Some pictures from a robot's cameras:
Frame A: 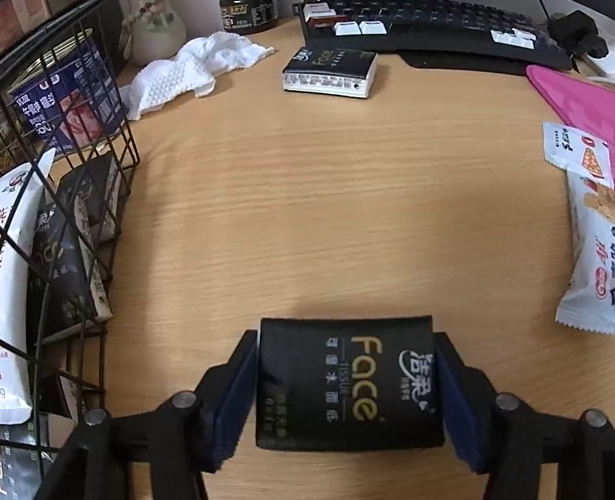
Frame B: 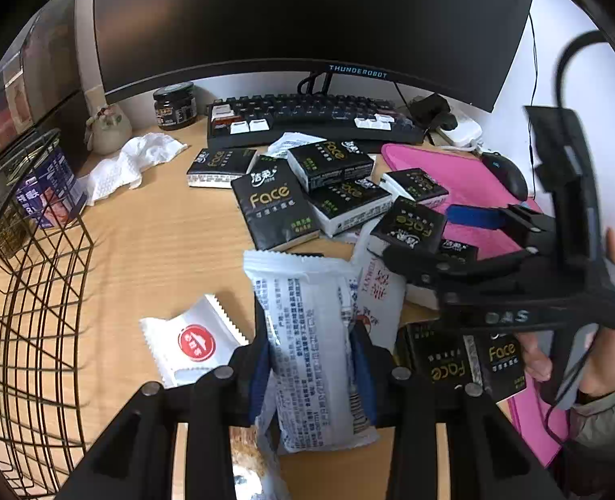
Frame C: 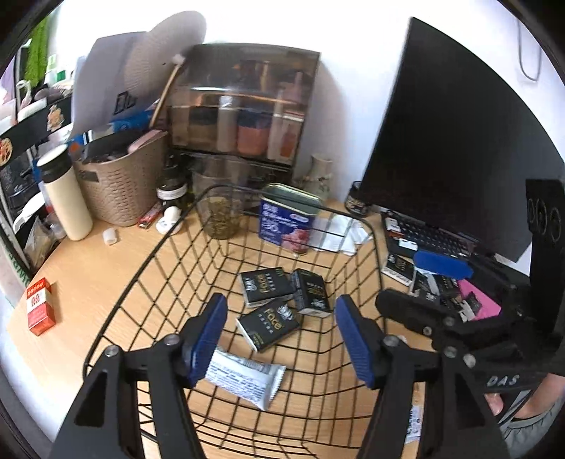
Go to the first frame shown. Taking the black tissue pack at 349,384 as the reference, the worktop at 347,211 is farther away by six centimetres.
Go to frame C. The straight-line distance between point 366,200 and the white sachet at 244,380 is thirty centimetres.
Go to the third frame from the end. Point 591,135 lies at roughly sixteen centimetres from the camera.
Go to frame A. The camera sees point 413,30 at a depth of twenty-three centimetres.
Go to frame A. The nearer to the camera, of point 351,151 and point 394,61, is point 351,151.
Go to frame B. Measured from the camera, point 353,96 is thirty-three centimetres away.
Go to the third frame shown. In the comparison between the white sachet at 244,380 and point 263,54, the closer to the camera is the white sachet at 244,380.
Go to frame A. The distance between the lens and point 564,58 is twenty-two centimetres.
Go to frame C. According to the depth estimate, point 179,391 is five centimetres from the camera.
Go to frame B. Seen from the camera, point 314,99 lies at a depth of thirty-one centimetres.
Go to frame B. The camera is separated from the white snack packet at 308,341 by ten centimetres.
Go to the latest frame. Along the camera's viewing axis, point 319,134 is forty-one centimetres out.
